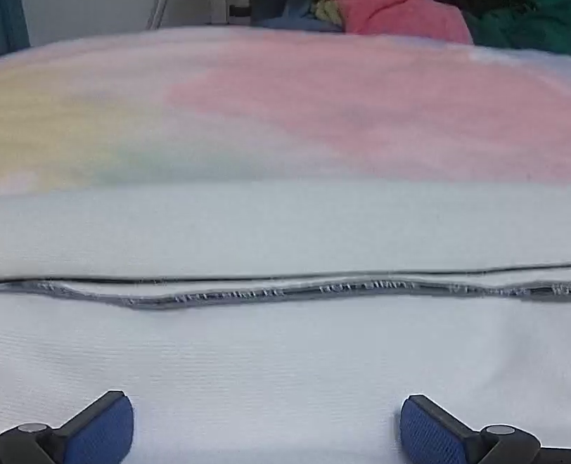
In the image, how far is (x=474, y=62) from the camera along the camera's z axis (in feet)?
1.585

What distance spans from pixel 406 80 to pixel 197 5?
4.264ft

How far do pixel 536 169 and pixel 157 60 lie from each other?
0.318 m

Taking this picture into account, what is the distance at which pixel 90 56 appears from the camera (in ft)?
1.432

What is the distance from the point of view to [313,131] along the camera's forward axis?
14.50 inches

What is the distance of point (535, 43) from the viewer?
1.041 meters

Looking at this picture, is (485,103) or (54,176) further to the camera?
(485,103)

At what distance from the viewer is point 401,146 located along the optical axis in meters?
0.357

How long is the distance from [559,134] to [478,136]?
0.078 m

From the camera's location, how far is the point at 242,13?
1.213m

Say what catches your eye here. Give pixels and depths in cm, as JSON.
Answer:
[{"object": "bed", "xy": [334, 105], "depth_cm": 40.2}]

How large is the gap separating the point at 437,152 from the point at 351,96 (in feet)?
0.315

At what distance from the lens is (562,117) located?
1.334ft

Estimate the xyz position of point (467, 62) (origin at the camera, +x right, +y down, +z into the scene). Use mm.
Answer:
(180, -170, 481)

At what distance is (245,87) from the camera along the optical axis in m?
0.408

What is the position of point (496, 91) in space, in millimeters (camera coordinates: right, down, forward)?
(190, -130, 437)
